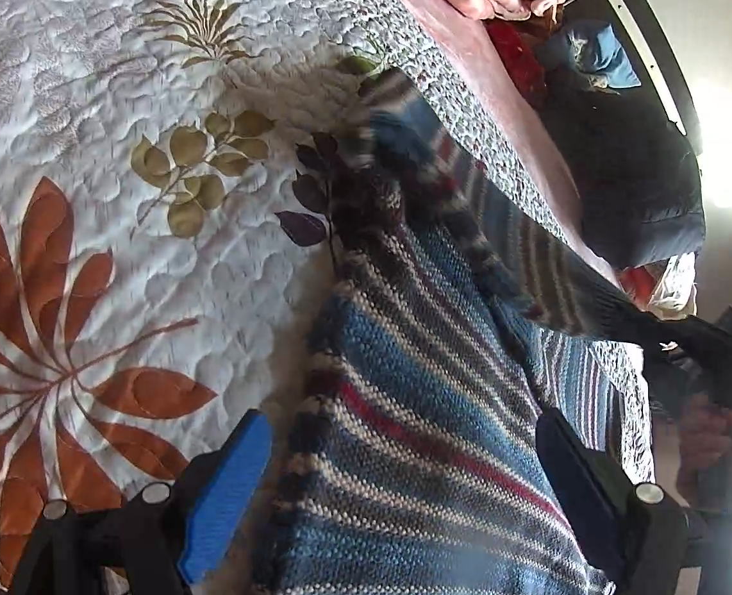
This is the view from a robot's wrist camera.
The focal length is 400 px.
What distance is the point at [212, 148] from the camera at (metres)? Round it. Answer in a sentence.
The distance from the camera to the point at [212, 148] is 0.18 metres.
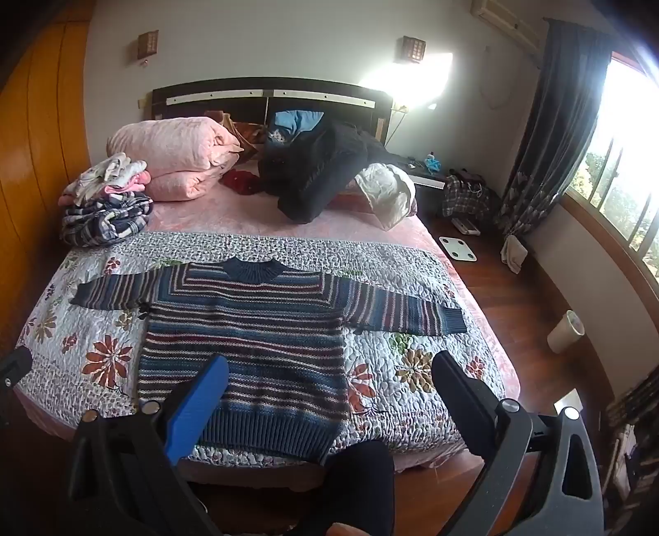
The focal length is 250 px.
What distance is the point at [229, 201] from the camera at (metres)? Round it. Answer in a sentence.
The distance from the camera to the point at [229, 201] is 1.05 metres.
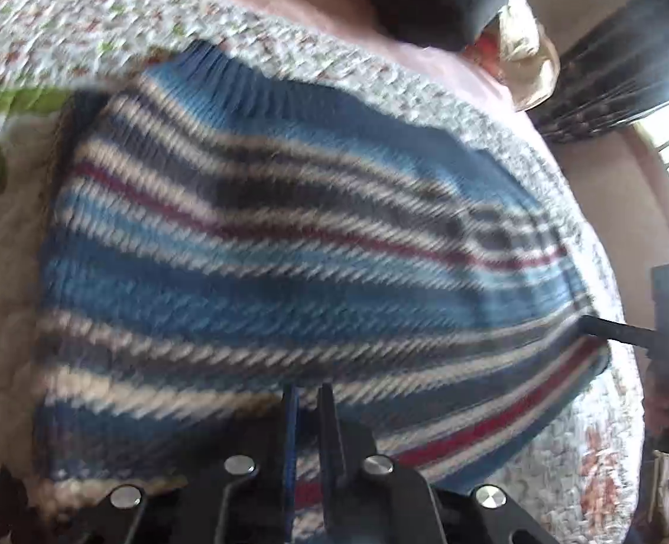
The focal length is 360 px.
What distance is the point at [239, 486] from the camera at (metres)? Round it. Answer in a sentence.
The distance from the camera to the point at [239, 486] is 0.07 metres.
